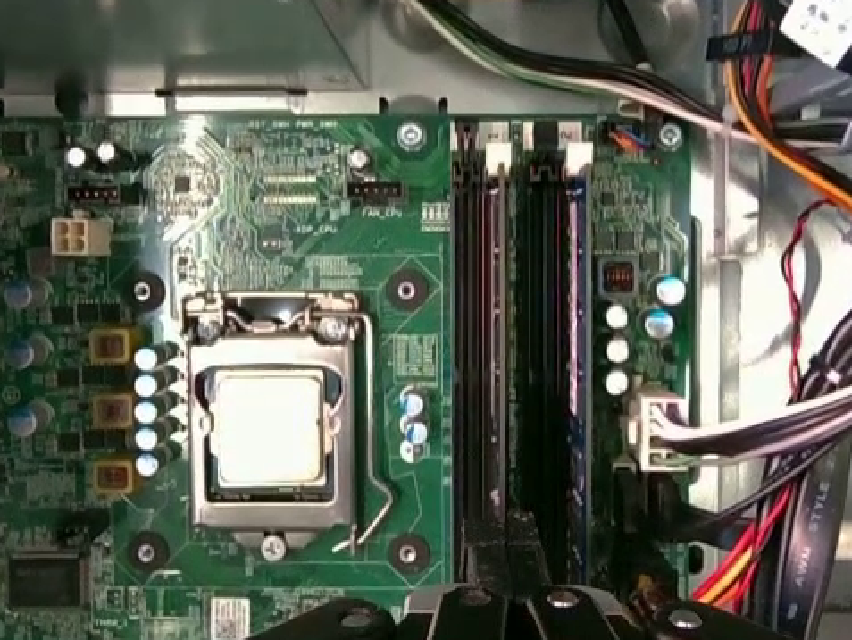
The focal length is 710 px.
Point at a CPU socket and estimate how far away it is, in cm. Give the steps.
Position in the image: (272, 429)
Opposite edges: (273, 294), (273, 531)
Size in pixels = 531 - 294 = 237 px
True size ≈ 6.6 cm
Depth = focal length * true size / size in pixels = 710 * 6.6 / 237 = 19.8 cm
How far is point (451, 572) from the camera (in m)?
0.199
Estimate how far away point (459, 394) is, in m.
0.198
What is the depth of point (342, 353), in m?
0.195
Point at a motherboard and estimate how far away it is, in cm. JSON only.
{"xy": [288, 192], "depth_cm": 20.0}
